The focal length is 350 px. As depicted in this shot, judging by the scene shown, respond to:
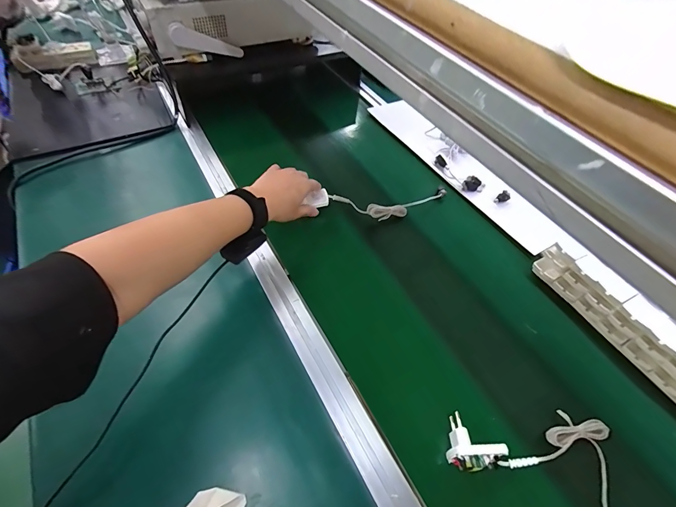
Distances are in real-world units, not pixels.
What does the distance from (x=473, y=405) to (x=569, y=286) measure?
24.4 centimetres

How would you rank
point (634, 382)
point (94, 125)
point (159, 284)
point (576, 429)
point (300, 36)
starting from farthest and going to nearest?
point (300, 36), point (94, 125), point (634, 382), point (576, 429), point (159, 284)

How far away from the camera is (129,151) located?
28.29 inches

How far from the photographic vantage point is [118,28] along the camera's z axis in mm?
997

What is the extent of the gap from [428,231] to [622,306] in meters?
0.30

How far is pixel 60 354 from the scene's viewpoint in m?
0.27

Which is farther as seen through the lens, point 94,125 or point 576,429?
point 94,125

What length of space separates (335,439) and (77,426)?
0.971 feet

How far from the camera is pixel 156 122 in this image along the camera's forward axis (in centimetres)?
72.8

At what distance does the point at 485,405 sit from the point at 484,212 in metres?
0.37

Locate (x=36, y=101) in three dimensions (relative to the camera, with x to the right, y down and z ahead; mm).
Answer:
(-704, -354, 808)

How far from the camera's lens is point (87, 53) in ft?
3.02

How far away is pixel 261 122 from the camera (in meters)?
0.85

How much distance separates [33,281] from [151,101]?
0.69 metres

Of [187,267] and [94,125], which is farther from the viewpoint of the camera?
[94,125]

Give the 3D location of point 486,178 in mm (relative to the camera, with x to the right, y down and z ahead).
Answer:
(293, -148, 683)

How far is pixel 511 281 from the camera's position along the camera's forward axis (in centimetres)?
62.3

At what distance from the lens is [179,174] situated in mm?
698

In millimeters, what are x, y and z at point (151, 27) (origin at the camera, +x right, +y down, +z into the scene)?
(-372, -451, 691)

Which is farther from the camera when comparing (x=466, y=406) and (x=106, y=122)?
(x=106, y=122)

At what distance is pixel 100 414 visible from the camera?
0.41 meters

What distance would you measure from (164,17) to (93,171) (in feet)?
1.08

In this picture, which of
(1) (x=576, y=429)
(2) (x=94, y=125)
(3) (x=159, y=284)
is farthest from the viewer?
(2) (x=94, y=125)
